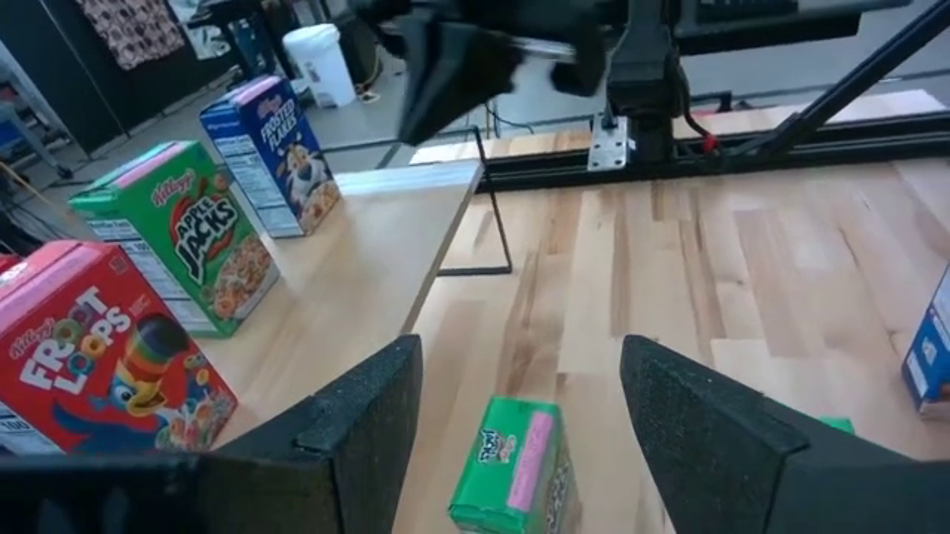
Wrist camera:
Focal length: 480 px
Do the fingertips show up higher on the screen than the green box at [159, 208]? no
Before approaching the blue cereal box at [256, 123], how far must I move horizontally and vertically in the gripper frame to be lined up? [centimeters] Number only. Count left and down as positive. [+18.6, -3.6]
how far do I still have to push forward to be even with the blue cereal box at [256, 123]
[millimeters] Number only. 293
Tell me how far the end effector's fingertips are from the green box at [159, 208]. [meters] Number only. 0.282
